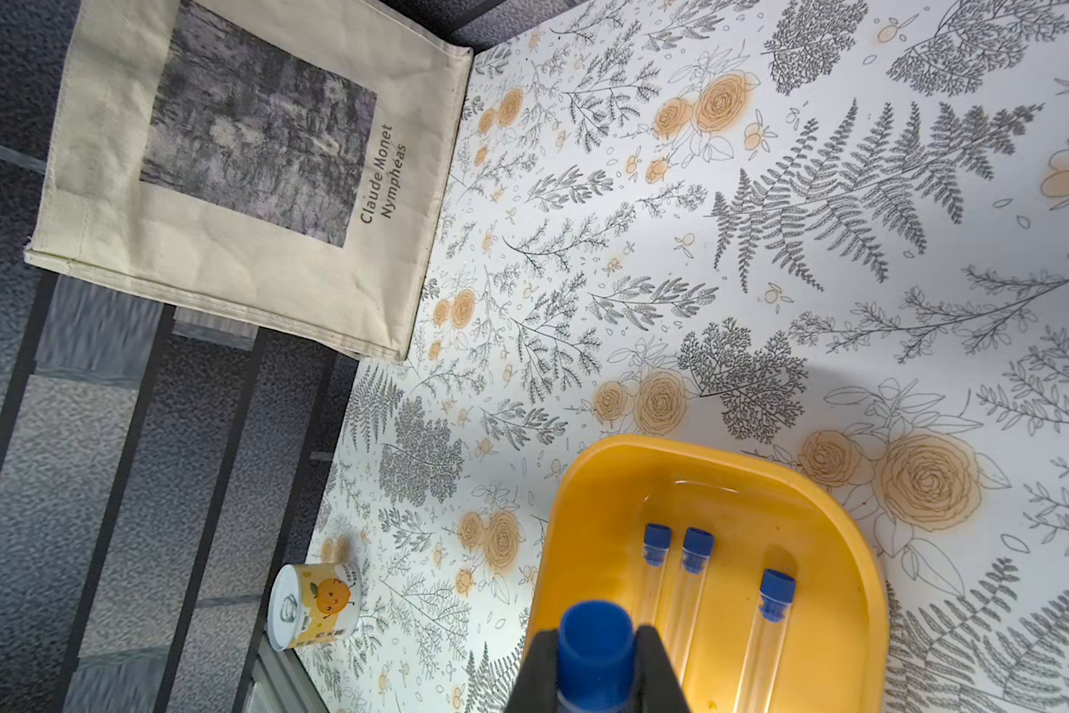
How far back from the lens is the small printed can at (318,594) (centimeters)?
Its depth is about 48.3 centimeters.
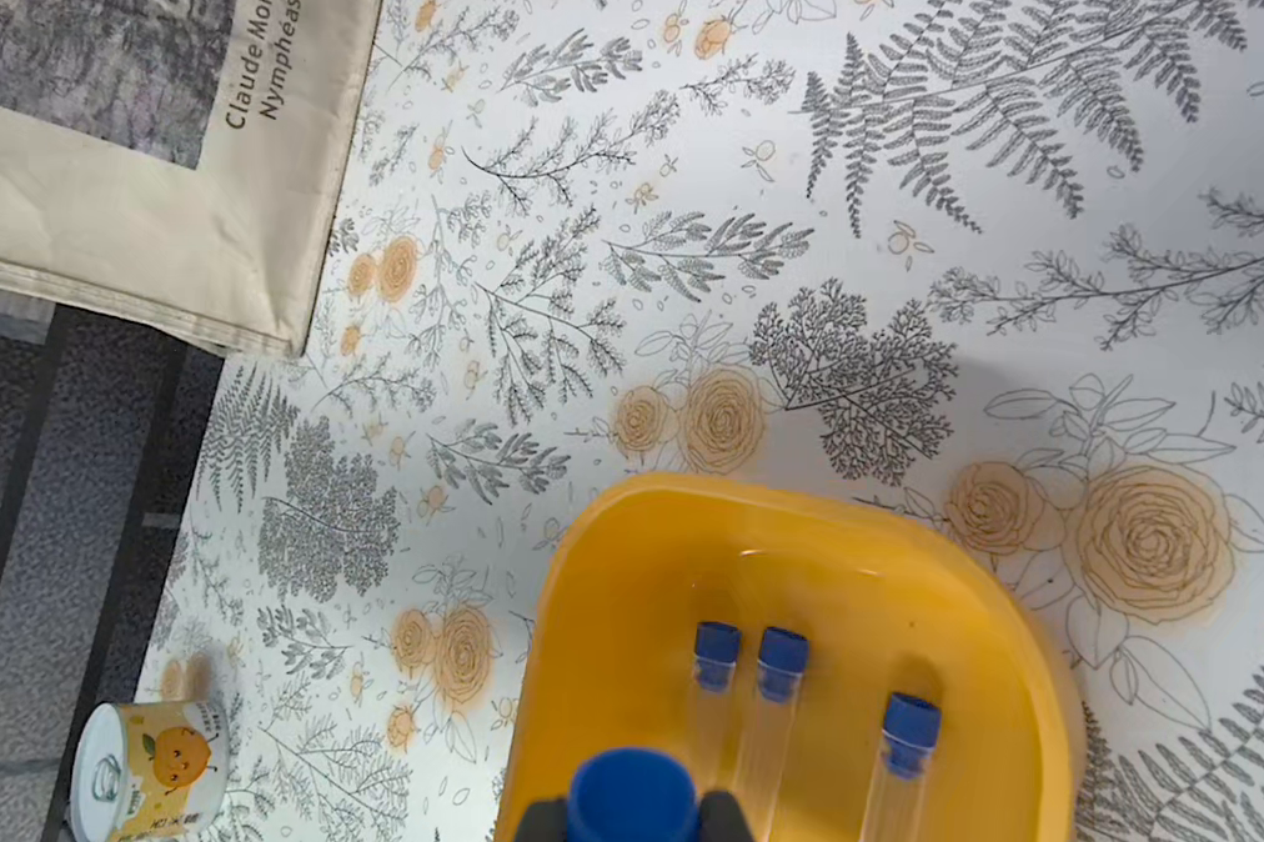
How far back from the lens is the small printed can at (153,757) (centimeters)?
Its depth is about 49.0 centimeters.
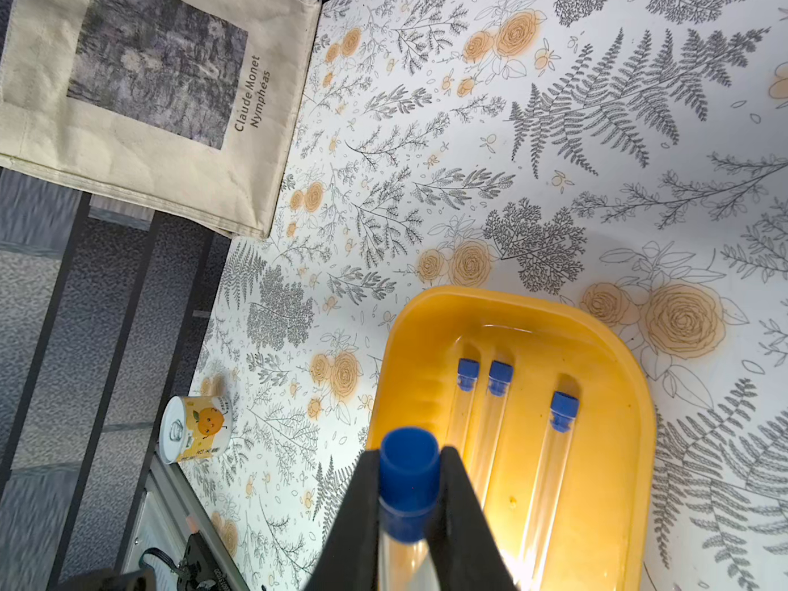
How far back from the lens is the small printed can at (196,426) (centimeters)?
Its depth is about 47.8 centimeters.
